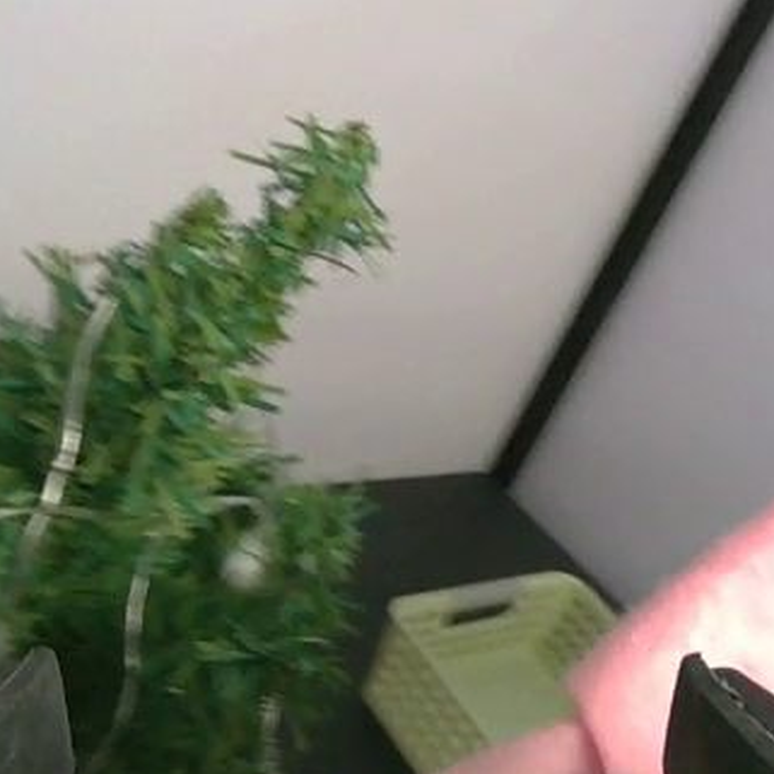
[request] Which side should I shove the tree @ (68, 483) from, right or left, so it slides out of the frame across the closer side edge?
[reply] Right.
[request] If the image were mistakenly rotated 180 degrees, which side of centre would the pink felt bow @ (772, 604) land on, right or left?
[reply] Left.
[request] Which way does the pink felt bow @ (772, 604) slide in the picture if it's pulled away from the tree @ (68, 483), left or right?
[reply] Right.
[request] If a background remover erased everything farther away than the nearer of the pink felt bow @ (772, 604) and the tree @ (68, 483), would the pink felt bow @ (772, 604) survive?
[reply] Yes.
